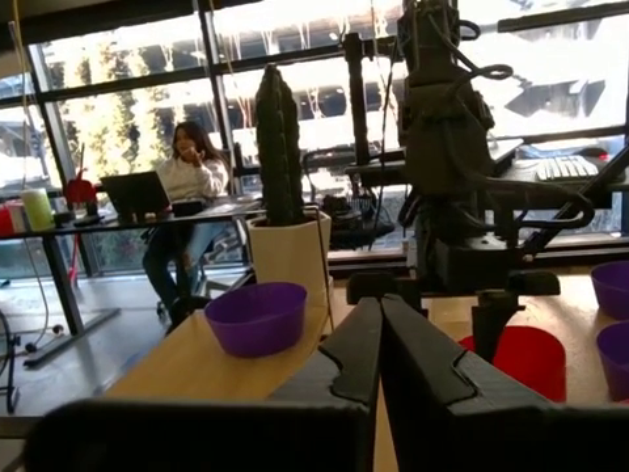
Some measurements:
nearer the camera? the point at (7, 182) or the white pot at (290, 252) Closer: the white pot at (290, 252)
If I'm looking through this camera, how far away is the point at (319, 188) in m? Somewhere near 3.42 metres.
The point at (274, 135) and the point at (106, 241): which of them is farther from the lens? The point at (106, 241) is more distant.
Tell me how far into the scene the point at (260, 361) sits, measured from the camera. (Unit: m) That's 0.49 metres.
